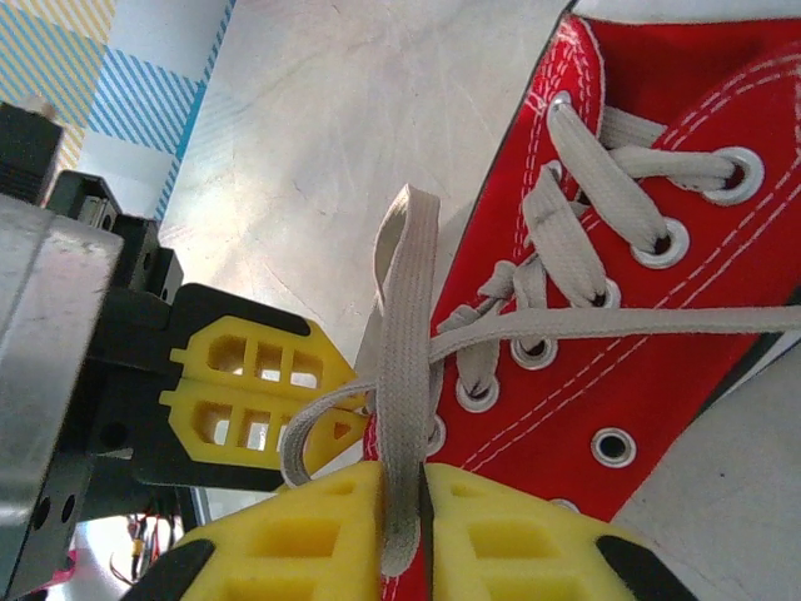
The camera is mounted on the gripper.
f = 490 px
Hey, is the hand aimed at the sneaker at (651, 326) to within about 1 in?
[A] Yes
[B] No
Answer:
B
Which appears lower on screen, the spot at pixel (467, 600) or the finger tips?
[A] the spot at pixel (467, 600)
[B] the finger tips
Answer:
A
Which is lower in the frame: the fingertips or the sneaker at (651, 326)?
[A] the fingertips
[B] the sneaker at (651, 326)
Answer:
A
